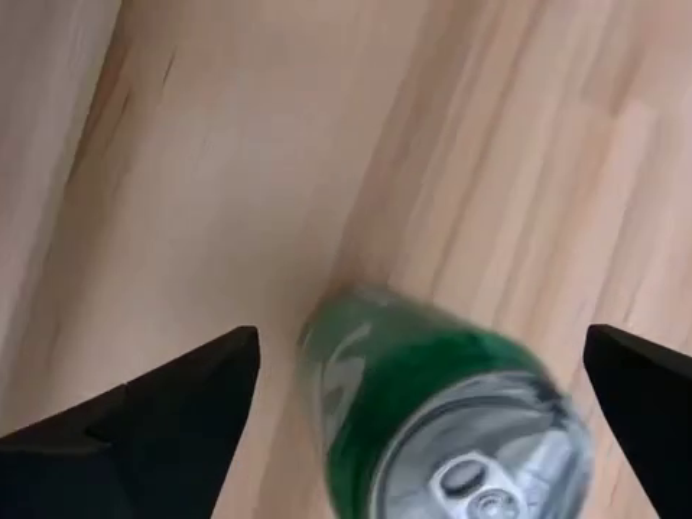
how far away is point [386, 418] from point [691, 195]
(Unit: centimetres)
24.7 centimetres.

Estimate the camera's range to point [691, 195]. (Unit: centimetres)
24.8 centimetres.

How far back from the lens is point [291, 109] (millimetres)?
205 millimetres.

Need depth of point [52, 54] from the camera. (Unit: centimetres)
14.8 centimetres.

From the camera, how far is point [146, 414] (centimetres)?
6.8 centimetres.

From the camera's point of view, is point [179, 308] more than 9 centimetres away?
Yes.

